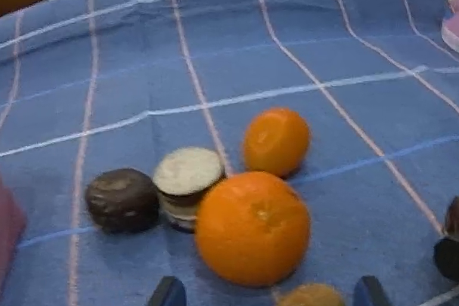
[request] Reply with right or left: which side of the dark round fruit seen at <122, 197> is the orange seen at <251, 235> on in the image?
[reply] Right
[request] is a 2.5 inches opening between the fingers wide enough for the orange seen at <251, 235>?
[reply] Yep
